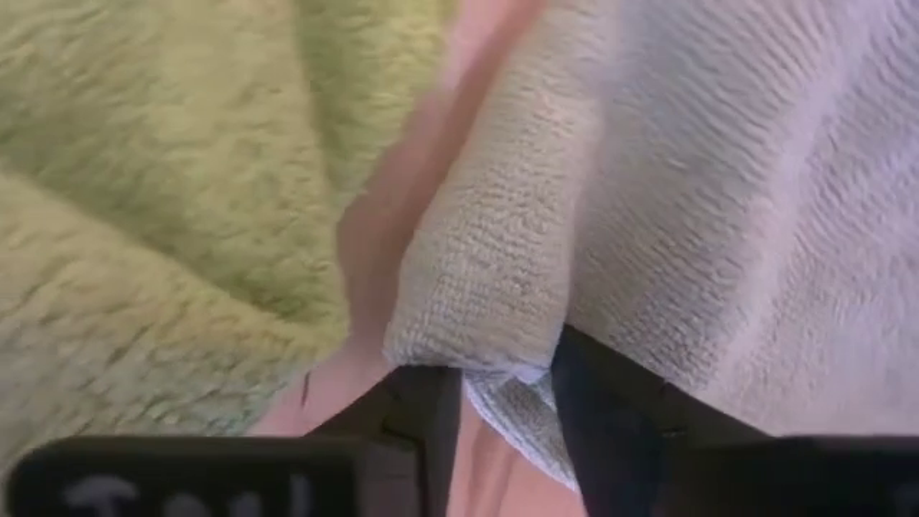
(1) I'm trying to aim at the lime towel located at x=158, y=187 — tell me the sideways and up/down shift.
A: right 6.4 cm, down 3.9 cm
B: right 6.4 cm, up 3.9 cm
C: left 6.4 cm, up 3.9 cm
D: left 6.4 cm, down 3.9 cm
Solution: C: left 6.4 cm, up 3.9 cm
